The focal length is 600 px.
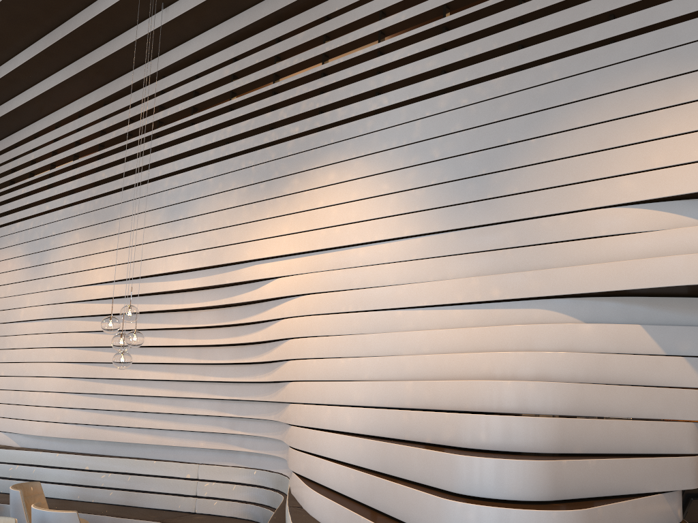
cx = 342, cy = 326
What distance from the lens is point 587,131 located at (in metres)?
3.74

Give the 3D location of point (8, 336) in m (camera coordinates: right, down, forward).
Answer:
(-4.45, 0.14, 8.03)

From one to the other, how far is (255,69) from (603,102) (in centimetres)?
353

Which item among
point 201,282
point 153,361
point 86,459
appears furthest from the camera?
point 86,459

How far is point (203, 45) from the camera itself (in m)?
6.22

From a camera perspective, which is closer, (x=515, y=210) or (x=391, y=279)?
(x=515, y=210)

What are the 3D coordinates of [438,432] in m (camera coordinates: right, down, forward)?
(0.51, 0.56, 3.19)

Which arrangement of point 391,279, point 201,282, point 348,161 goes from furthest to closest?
point 201,282 > point 348,161 > point 391,279

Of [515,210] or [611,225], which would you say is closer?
[611,225]

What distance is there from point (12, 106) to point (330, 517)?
763 centimetres

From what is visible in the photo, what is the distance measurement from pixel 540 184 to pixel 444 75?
120cm

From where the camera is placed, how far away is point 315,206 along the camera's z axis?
5025mm

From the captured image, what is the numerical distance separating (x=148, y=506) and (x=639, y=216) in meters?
5.67

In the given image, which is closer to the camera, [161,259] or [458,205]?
[458,205]

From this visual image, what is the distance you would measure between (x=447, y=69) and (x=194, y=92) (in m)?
3.08

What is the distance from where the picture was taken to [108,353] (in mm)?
6891

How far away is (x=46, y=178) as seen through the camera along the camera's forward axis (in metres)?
8.20

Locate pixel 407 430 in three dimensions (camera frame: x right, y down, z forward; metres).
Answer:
(0.37, 0.60, 3.45)

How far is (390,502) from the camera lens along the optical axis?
3058 mm

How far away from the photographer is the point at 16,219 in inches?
329

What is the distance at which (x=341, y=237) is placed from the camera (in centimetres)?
483

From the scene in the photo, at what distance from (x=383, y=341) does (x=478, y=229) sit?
1.02 m

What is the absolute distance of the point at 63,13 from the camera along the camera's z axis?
662 centimetres
